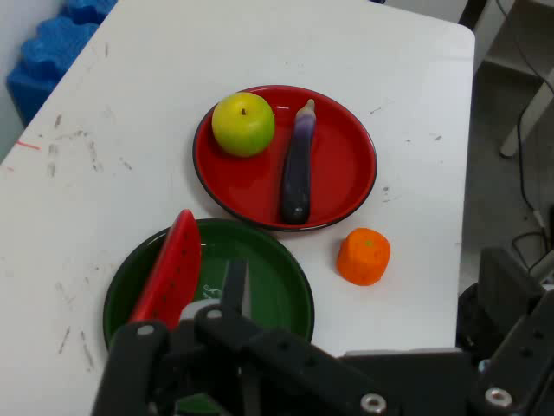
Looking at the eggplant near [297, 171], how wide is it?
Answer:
3.2 cm
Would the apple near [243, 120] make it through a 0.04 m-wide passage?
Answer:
No
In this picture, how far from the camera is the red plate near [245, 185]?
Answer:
68.6 cm
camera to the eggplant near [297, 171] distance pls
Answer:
65.4 cm
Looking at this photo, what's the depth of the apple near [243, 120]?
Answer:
66.2 cm
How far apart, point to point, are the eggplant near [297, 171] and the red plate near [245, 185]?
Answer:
7.6 cm
